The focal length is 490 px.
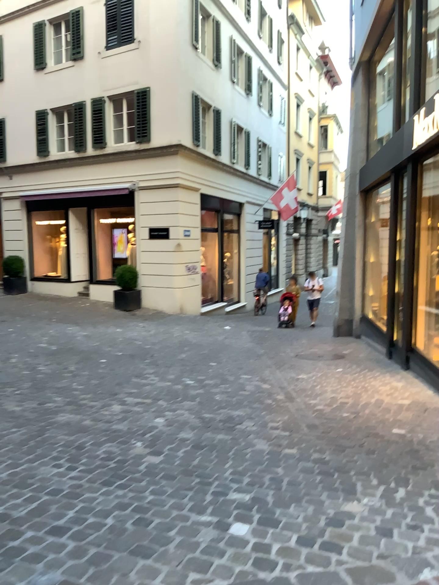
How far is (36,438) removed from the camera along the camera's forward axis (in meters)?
3.26

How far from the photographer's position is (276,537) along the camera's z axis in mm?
2084

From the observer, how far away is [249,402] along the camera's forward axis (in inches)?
176

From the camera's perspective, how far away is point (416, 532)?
2.13 meters

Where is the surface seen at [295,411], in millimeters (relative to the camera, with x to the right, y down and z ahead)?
(656, 1076, 4184)

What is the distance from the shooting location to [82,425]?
3.59 meters

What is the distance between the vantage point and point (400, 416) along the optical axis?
4.09 metres

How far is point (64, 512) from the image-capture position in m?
2.26

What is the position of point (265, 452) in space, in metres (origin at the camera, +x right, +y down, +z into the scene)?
(0.30, 1.06, 3.10)

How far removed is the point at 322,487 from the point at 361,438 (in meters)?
0.97

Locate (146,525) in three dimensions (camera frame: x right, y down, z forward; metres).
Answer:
(-0.32, 1.06, 2.16)

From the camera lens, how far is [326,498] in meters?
2.45

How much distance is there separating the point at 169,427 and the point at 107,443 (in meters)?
0.54

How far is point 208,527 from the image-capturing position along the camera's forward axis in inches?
84.4
